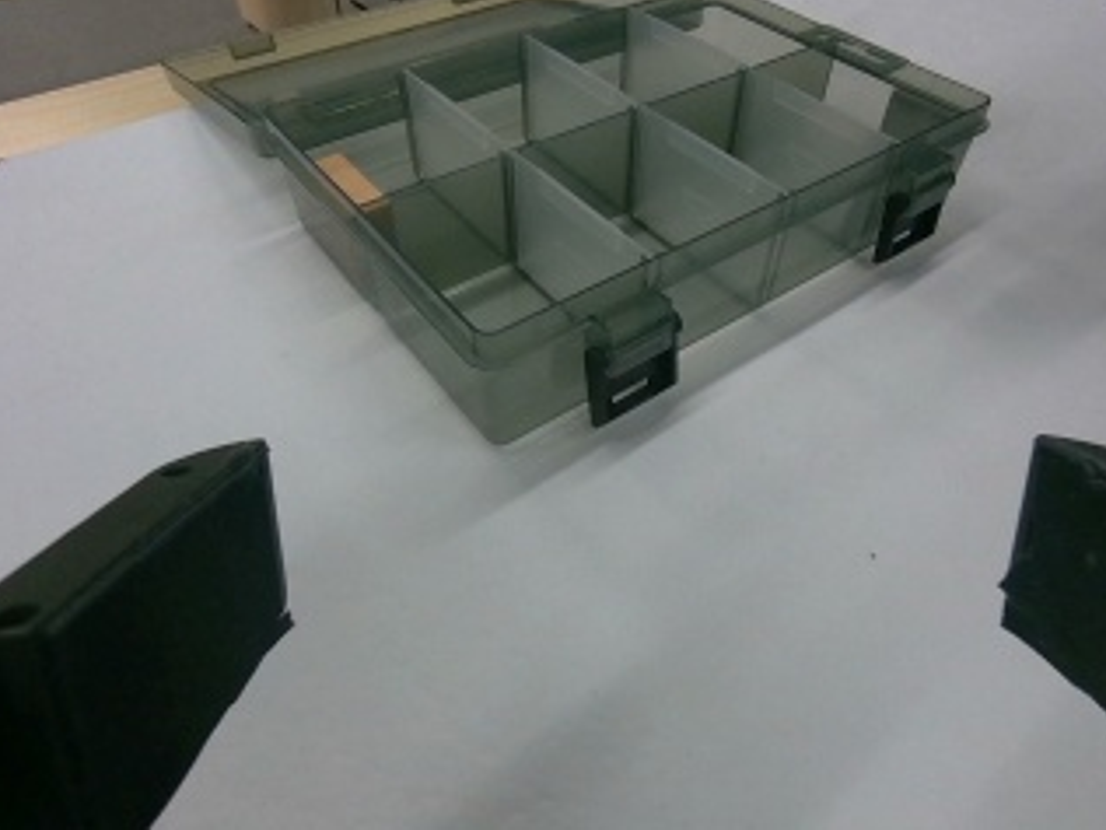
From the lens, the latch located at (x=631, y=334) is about 0.185 m away.
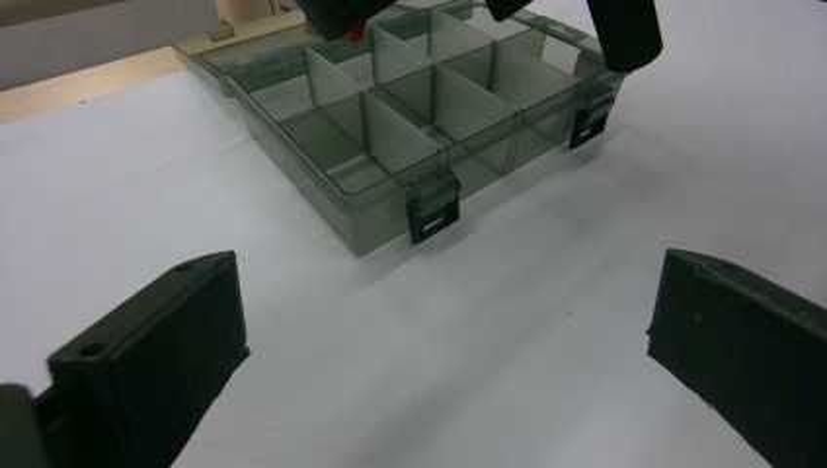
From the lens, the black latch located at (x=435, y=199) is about 0.186 m away.
